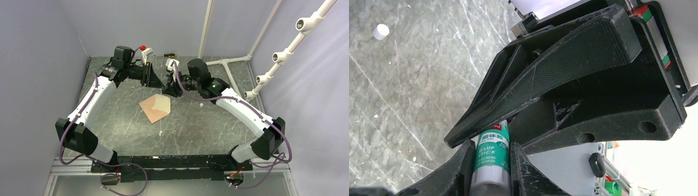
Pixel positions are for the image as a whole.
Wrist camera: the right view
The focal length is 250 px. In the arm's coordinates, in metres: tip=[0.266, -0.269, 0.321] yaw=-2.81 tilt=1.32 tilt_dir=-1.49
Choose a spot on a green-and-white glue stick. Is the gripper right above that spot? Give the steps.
Green-and-white glue stick: pixel (492, 158)
Spot straight below the gripper: (353, 176)
Gap right in the image ≈ -0.019 m (measured parallel to the ground, though from here the point appears right of the landing spot)
Gap up in the image ≈ -0.012 m (measured parallel to the ground, though from here the point appears above the landing spot)
Image right, in the arm's axes = (cos(yaw), sin(yaw)) = (cos(-2.81), sin(-2.81)) = (-0.946, -0.326)
Image up, in the arm's axes = (-sin(yaw), cos(yaw)) = (0.326, -0.946)
Move = gap right × image right + gap up × image up = -0.019 × (-0.946, -0.326) + (-0.012) × (0.326, -0.946) = (0.014, 0.018) m
New position = tip + move = (0.266, -0.269) + (0.014, 0.018) = (0.280, -0.251) m
Distance to move = √(0.014² + 0.018²) = 0.023 m
Lined up (within 0.02 m)? 0.023 ≥ 0.02, so no
